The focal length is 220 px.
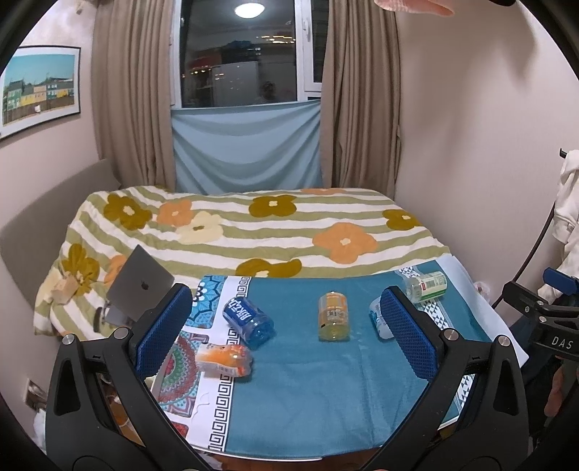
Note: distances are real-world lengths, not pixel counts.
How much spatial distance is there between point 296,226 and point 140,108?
4.130 ft

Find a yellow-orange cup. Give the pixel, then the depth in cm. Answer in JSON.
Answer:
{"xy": [333, 316], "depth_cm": 36.5}

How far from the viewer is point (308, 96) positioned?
4.586 ft

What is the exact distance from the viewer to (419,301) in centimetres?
41.2

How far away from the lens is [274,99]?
1.412 metres

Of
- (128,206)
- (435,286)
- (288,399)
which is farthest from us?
(128,206)

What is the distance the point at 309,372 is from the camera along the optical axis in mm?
321

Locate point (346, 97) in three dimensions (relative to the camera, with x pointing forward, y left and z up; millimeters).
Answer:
(1267, -388, 823)

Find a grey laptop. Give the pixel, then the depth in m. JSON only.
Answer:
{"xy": [139, 283], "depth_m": 0.617}

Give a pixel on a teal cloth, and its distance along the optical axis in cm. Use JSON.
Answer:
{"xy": [308, 391], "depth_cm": 28.9}

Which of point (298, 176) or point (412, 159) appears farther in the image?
point (298, 176)

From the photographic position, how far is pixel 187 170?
60.32 inches

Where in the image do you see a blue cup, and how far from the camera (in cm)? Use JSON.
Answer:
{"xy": [248, 319], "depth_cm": 36.2}

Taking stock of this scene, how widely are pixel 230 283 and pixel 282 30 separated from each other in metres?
1.648

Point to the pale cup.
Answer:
[378,319]

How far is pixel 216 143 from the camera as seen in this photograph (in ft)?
4.831

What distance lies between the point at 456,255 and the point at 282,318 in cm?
100.7

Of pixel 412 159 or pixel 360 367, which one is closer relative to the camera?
pixel 360 367

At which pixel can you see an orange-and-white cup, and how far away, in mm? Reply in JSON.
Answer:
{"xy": [223, 359], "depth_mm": 294}

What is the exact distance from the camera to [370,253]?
2.894 feet

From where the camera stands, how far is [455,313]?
38.4 cm

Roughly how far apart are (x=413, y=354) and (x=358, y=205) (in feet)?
4.013

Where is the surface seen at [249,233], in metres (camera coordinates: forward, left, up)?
(1.020, 0.171, -0.049)
